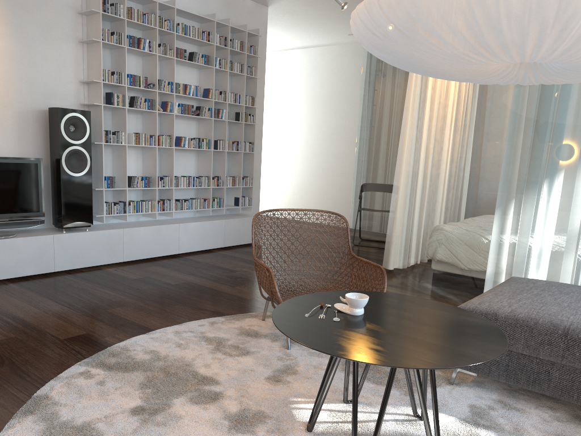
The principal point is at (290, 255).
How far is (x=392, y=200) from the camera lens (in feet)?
12.4

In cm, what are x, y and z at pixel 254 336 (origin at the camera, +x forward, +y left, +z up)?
(293, 21, -47)

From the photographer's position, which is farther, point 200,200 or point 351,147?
point 351,147

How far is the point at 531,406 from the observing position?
7.41ft

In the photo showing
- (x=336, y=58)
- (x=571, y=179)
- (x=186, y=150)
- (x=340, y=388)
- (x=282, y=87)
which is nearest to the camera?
(x=340, y=388)

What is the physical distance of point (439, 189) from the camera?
3545mm

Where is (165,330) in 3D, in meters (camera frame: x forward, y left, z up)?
(2.96, 0.74, -0.44)

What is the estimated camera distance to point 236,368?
8.18 feet

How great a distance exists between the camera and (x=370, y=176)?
12.7 feet

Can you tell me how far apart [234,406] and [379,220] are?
85.8 inches

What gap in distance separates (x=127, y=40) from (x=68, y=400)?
11.4ft

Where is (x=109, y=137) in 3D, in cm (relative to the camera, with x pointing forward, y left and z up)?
(445, 160, 105)

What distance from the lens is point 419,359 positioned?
152 cm

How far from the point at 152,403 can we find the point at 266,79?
742 cm

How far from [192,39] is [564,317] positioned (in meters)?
4.30

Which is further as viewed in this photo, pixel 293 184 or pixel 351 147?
pixel 293 184

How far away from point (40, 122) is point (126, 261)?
1.39 m

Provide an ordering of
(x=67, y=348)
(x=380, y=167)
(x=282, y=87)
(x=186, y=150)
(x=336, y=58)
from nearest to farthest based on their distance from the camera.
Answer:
(x=67, y=348)
(x=380, y=167)
(x=186, y=150)
(x=336, y=58)
(x=282, y=87)

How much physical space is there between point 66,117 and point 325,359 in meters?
2.90

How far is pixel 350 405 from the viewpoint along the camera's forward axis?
2.17m

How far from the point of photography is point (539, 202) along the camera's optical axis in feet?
10.3

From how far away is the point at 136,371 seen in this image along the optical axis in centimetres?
240
